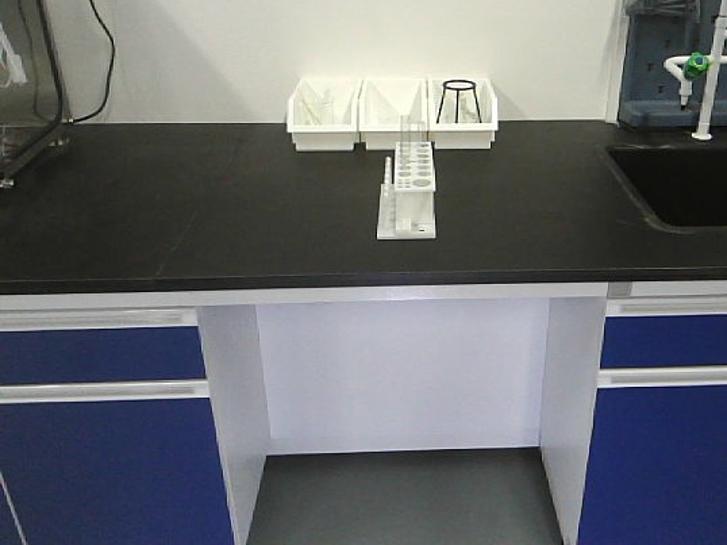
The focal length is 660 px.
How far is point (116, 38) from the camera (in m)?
1.61
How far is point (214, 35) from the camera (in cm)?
161.8
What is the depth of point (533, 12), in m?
1.60
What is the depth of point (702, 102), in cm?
158.6
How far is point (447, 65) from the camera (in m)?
1.63
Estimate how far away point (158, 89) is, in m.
1.67
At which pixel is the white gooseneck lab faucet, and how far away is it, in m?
(704, 66), 1.503 m
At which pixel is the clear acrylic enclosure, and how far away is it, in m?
(34, 118), 1.625 m
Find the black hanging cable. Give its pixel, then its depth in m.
(100, 3), 1.561 m
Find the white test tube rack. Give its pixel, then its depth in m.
(406, 207), 1.149 m
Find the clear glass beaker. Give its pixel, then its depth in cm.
(323, 98), 163.2 cm
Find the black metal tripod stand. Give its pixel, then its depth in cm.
(472, 87), 164.1 cm
